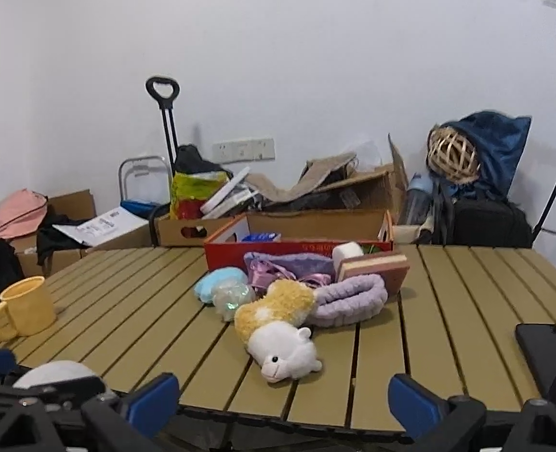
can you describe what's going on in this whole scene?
a gripper is facing a slatted tan table with a small pile of soft things on it, including a yellow and white stuffed animal and a fuzzy purple band, in front of a red open box. a yellow mug sits off to the left. behind the table there are cardboard boxes, bags and other clutter against a plain white wall.
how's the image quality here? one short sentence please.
it's evenly lit and clear enough to make things out, but a bit soft and grainy.
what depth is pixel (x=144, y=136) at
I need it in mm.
1474
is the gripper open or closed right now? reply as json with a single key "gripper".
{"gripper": "open"}
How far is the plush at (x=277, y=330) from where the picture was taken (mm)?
354
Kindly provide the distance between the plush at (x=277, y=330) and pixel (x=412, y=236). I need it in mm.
516
